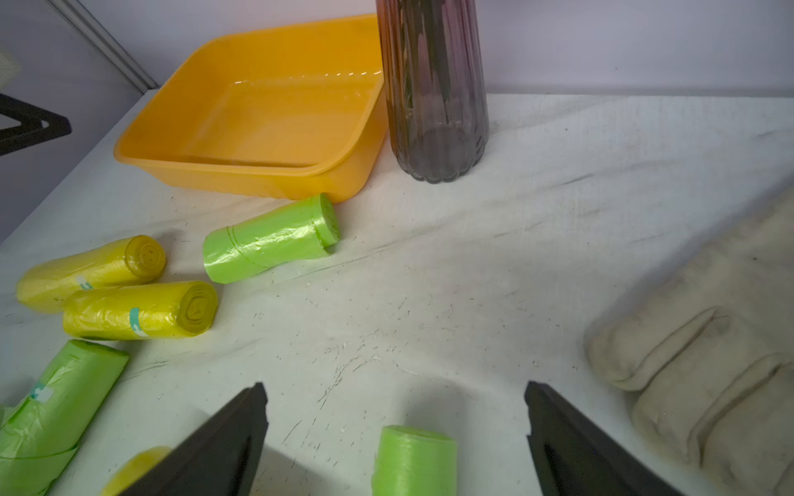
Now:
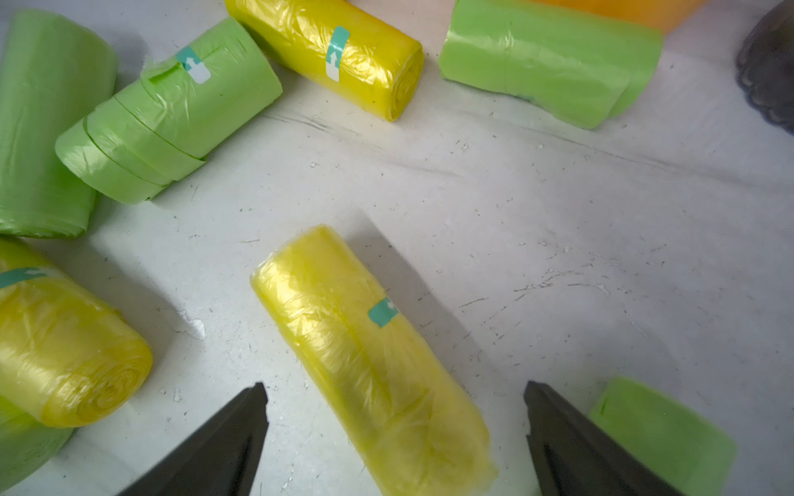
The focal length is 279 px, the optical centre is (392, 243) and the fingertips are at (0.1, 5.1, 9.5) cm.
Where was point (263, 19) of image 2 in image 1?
[89, 329]
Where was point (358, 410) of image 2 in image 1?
out of view
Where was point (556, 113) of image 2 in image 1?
[307, 258]
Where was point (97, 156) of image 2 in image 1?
out of view
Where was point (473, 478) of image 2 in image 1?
out of view
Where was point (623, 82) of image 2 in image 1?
[311, 231]
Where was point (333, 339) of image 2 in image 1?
out of view
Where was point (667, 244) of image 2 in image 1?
[407, 297]
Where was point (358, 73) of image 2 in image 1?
[152, 326]
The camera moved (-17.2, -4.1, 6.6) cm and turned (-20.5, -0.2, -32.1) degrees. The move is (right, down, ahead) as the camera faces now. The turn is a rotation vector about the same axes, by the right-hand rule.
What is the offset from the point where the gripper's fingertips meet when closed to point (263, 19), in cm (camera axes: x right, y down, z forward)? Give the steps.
Match in image 1: (89, 329)
Lens distortion: small
Corrected for the turn = (89, 329) rotated by (20.5, 0.2, 32.1) degrees = (100, 49)
Disparity in x = 100 − 263 = -163 px
Pixels from centre = 100 − 392 = -292 px
Depth = (focal length × move right − pixels from centre × move ahead) ÷ disparity = (279 × (-17.2) − (-292) × 6.6) ÷ (-163) = (-4798.8 − (-1927.2)) ÷ (-163) = -2871.6 ÷ (-163) = 17.6 cm
Right of the camera ≈ -8.1 cm
Down from the camera ≈ -13.2 cm
Offset = (right, down, depth) − fingertips = (-8.1, -13.2, 17.6) − (0.1, 5.1, 9.5) = (-8.2, -18.3, 8.1) cm
Between the fingers? no
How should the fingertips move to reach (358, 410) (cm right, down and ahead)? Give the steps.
Match in image 1: out of view, so can't triangulate
Depth ≈ 12.6 cm
Right of the camera ≈ -1.5 cm
Down from the camera ≈ 7.1 cm
Offset = (right, down, depth) − fingertips = (-1.5, 7.1, 12.6) − (0.1, 5.1, 9.5) = (-1.6, 2.0, 3.1) cm
Between the fingers? no
